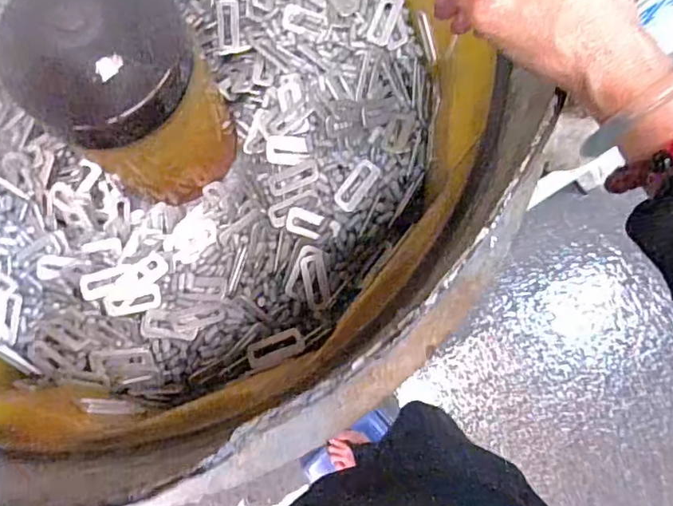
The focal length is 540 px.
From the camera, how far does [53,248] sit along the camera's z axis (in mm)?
583

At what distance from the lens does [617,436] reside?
149.7 centimetres

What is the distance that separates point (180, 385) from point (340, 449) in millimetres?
782

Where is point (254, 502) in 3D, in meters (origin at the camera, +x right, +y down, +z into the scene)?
(-0.227, 0.690, 1.468)

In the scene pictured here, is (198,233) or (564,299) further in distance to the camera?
(564,299)

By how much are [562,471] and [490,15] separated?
151.8 centimetres

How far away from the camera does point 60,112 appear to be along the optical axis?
0.452 m

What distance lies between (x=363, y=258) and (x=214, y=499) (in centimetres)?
117.4

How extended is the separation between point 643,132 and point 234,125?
51.8 centimetres

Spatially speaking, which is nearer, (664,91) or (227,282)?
(664,91)

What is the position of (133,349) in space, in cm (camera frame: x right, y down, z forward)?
(-22.0, 10.4, 57.0)

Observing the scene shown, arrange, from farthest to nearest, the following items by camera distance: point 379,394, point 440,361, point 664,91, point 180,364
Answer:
1. point 440,361
2. point 180,364
3. point 379,394
4. point 664,91

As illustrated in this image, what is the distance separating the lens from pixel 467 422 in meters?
1.495

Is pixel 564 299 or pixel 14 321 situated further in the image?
pixel 564 299

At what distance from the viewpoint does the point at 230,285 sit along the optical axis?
22.76 inches

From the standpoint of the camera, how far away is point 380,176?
596 millimetres

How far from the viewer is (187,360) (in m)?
0.573

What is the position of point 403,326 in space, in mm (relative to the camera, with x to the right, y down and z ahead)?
(33, 37, 274)

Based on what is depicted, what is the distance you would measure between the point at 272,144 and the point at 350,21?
0.165m

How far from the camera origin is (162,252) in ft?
1.914

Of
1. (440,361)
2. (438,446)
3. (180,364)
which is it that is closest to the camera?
(180,364)

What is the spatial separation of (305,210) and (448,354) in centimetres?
104.1

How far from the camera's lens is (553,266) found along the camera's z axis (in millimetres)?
1556
